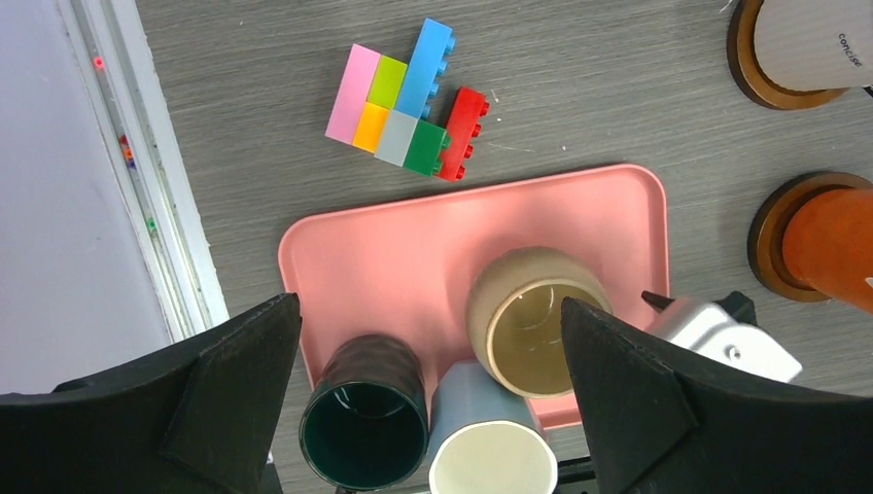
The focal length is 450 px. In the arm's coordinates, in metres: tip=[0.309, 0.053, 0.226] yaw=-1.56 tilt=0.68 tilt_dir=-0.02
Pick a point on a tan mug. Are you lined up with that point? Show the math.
Tan mug: at (522, 287)
Spot straight below the gripper: (424, 220)
Error right in the image ≈ 0.061 m
Error up in the image ≈ -0.031 m
Image right, in the arm's axes = (cos(yaw), sin(yaw)) = (cos(-1.56), sin(-1.56)) = (0.011, -1.000)
Image up, in the arm's axes = (-sin(yaw), cos(yaw)) = (1.000, 0.011)
Move = error right · image right + error up · image up = 0.061 · (0.011, -1.000) + (-0.031) · (1.000, 0.011) = (-0.030, -0.061) m
Goal = tip + move = (0.309, 0.053) + (-0.030, -0.061) = (0.279, -0.008) m
Length of the move = √((-0.030)² + (-0.061)²) = 0.068 m
Lined up (within 0.02 m)? 0.068 ≥ 0.02, so no
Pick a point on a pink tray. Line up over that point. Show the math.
Pink tray: at (383, 262)
Spot straight below the gripper: (424, 220)
Error right in the image ≈ -0.033 m
Error up in the image ≈ -0.035 m
Image right, in the arm's axes = (cos(yaw), sin(yaw)) = (cos(-1.56), sin(-1.56)) = (0.011, -1.000)
Image up, in the arm's axes = (-sin(yaw), cos(yaw)) = (1.000, 0.011)
Move = error right · image right + error up · image up = -0.033 · (0.011, -1.000) + (-0.035) · (1.000, 0.011) = (-0.035, 0.033) m
Goal = tip + move = (0.309, 0.053) + (-0.035, 0.033) = (0.274, 0.086) m
Length of the move = √((-0.035)² + 0.033²) = 0.048 m
Lined up to begin with (within 0.02 m)? 0.048 ≥ 0.02, so no
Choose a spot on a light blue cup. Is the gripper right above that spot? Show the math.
Light blue cup: at (489, 452)
Spot straight below the gripper: (424, 220)
Error right in the image ≈ 0.041 m
Error up in the image ≈ -0.133 m
Image right, in the arm's axes = (cos(yaw), sin(yaw)) = (cos(-1.56), sin(-1.56)) = (0.011, -1.000)
Image up, in the arm's axes = (-sin(yaw), cos(yaw)) = (1.000, 0.011)
Move = error right · image right + error up · image up = 0.041 · (0.011, -1.000) + (-0.133) · (1.000, 0.011) = (-0.133, -0.042) m
Goal = tip + move = (0.309, 0.053) + (-0.133, -0.042) = (0.176, 0.011) m
Length of the move = √((-0.133)² + (-0.042)²) = 0.139 m
Lined up (within 0.02 m)? 0.139 ≥ 0.02, so no
